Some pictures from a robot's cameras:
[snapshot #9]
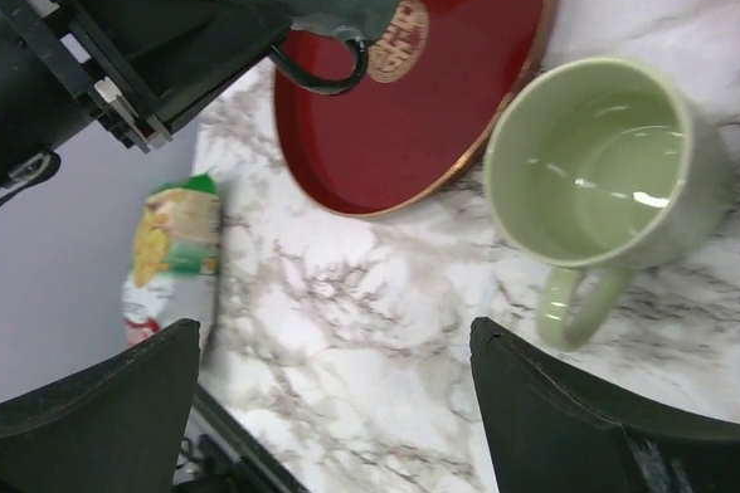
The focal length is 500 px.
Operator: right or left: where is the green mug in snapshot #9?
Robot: Right.
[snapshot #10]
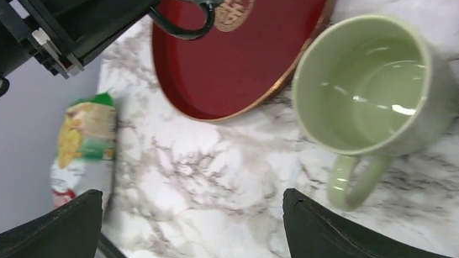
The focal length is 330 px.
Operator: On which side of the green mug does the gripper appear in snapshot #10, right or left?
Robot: Left.
